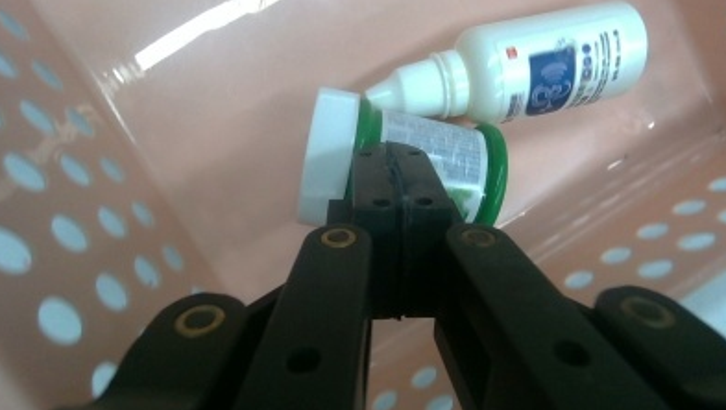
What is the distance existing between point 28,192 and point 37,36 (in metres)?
0.063

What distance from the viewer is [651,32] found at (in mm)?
146

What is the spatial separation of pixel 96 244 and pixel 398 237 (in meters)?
0.075

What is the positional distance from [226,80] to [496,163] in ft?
0.304

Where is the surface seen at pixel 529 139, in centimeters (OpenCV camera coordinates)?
(6.1, -2.4, 14.7)

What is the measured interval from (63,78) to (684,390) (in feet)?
0.523

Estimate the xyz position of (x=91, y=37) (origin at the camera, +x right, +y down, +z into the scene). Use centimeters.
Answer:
(-8.9, -5.5, 13.1)

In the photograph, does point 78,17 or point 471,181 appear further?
point 78,17

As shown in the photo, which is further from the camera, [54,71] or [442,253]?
[54,71]

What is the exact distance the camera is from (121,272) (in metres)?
0.102

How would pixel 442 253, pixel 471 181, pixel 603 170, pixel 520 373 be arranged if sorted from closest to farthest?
pixel 520 373 < pixel 442 253 < pixel 471 181 < pixel 603 170

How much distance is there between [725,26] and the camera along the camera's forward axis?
13.4cm

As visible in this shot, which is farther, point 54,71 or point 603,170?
point 603,170

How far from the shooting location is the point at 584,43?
12.1 centimetres

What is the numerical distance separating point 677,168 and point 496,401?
14.3 centimetres

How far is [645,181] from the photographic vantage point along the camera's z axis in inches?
5.94

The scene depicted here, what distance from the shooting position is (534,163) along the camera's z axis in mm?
148

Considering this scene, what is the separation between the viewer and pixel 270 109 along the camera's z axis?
139 millimetres

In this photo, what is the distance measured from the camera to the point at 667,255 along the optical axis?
11.9 centimetres

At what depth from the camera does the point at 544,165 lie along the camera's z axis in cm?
14.8

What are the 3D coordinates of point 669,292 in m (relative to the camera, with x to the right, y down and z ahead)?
(0.084, 0.024, 0.108)

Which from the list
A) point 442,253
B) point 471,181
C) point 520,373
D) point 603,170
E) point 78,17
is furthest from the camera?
point 603,170

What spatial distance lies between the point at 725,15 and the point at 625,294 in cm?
13.2
